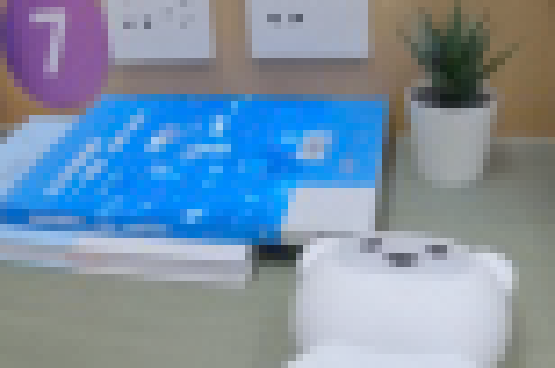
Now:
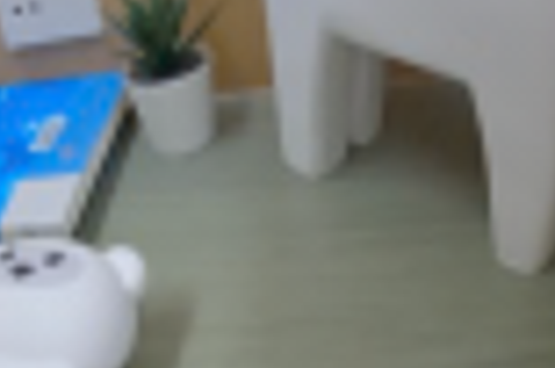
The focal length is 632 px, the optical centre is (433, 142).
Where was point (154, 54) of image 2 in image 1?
[448, 82]
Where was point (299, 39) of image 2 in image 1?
out of view
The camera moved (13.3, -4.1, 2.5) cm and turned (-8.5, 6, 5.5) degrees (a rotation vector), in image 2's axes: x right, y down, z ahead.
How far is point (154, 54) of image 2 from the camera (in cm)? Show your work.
In image 1: (448, 82)
Lens distortion: too large to triangulate
Depth ≈ 36.1 cm
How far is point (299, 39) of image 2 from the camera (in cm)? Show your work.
In image 1: out of view, so can't triangulate
Depth ≈ 31.4 cm
